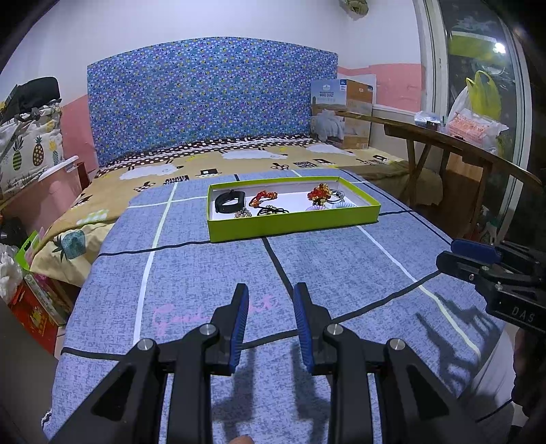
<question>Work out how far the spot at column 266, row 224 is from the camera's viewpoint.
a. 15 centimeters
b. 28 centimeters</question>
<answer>b</answer>
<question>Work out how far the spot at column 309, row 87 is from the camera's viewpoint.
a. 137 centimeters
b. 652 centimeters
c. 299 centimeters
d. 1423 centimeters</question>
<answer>a</answer>
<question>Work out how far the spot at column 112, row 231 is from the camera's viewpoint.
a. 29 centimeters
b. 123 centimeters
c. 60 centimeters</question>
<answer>a</answer>
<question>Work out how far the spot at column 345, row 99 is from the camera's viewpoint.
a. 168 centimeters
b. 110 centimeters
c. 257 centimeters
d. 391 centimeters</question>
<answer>b</answer>
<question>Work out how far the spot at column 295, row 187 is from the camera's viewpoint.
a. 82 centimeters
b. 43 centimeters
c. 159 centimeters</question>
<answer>b</answer>
